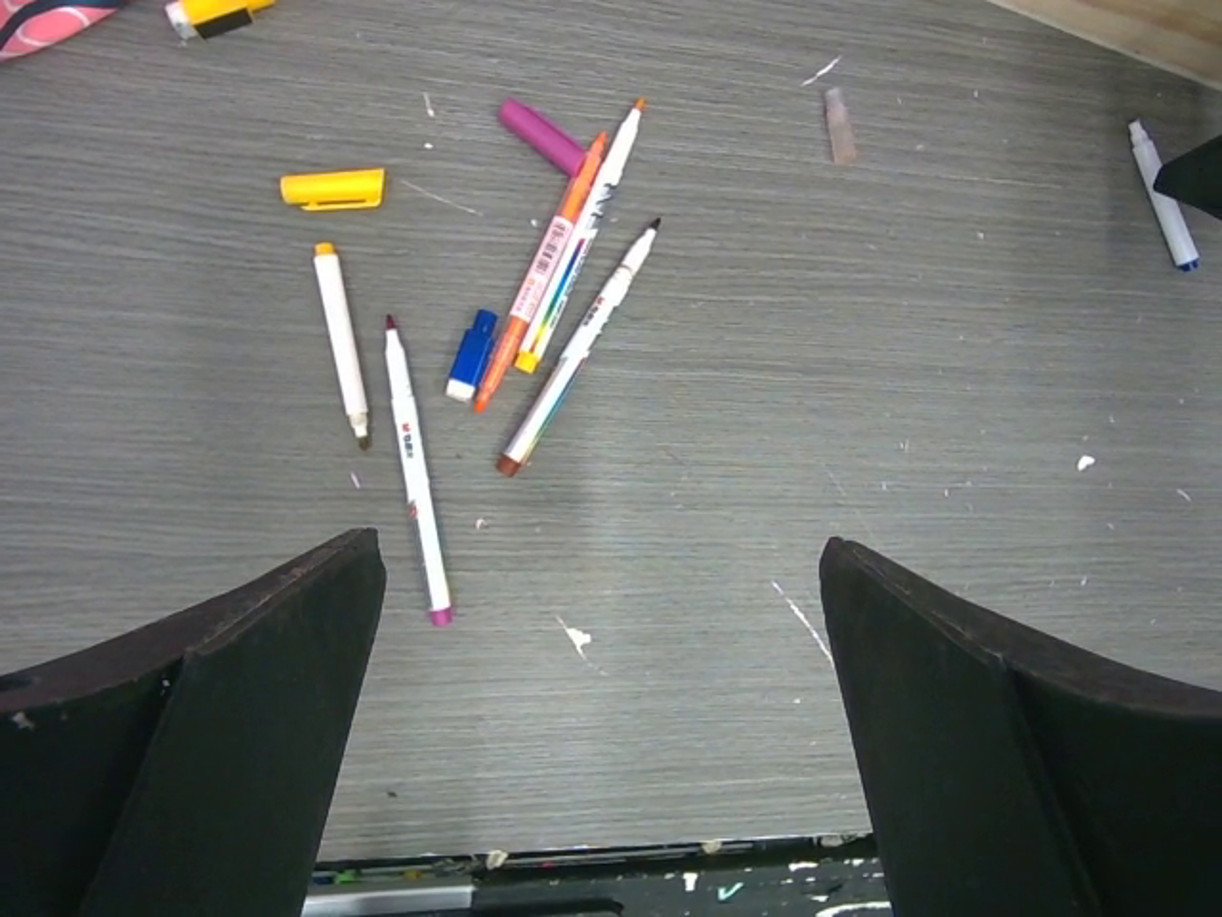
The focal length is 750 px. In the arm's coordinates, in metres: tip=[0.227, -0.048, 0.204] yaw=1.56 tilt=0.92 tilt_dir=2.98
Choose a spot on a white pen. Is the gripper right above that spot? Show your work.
White pen: pixel (396, 362)
Spot straight below the gripper: (524, 507)
Error right in the picture: about -0.056 m
Error up in the picture: about 0.061 m
Picture right, in the arm's axes = (cos(yaw), sin(yaw)) = (cos(1.56), sin(1.56)) = (0.011, 1.000)
Picture up, in the arm's axes = (-sin(yaw), cos(yaw)) = (-1.000, 0.011)
Move = error right * picture right + error up * picture up = -0.056 * (0.011, 1.000) + 0.061 * (-1.000, 0.011) = (-0.062, -0.055) m
Goal = tip + move = (0.227, -0.048) + (-0.062, -0.055) = (0.165, -0.103) m
Distance to move = sqrt((-0.062)^2 + (-0.055)^2) = 0.083 m
Lined up (within 0.02 m)? 0.083 >= 0.02, so no
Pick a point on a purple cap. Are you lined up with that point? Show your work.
Purple cap: pixel (554, 144)
Spot straight below the gripper: (524, 507)
Error right in the picture: about 0.010 m
Error up in the picture: about 0.159 m
Picture right, in the arm's axes = (cos(yaw), sin(yaw)) = (cos(1.56), sin(1.56)) = (0.011, 1.000)
Picture up, in the arm's axes = (-sin(yaw), cos(yaw)) = (-1.000, 0.011)
Move = error right * picture right + error up * picture up = 0.010 * (0.011, 1.000) + 0.159 * (-1.000, 0.011) = (-0.159, 0.012) m
Goal = tip + move = (0.227, -0.048) + (-0.159, 0.012) = (0.068, -0.036) m
Distance to move = sqrt((-0.159)^2 + 0.012^2) = 0.159 m
Lined up (within 0.02 m)? 0.159 >= 0.02, so no
